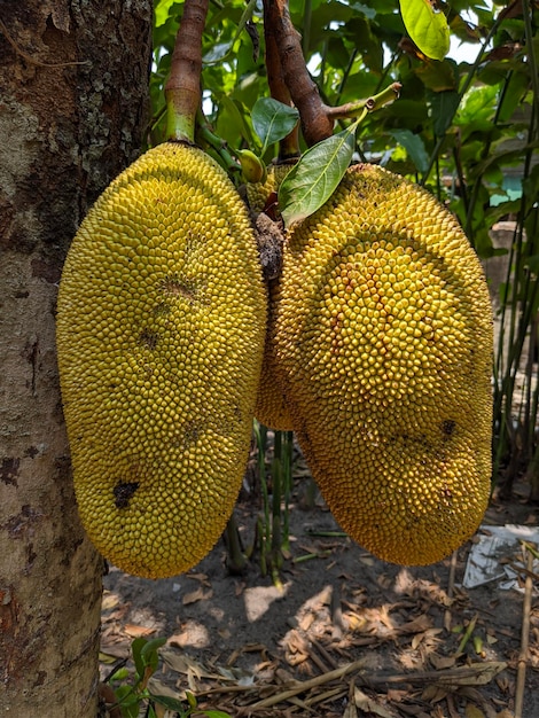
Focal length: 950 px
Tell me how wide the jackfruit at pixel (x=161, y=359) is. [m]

0.183 m

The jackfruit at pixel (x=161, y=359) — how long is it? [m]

0.390 m

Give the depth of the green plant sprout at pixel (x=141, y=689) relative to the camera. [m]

1.101 m

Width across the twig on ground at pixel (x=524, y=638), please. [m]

0.013 m

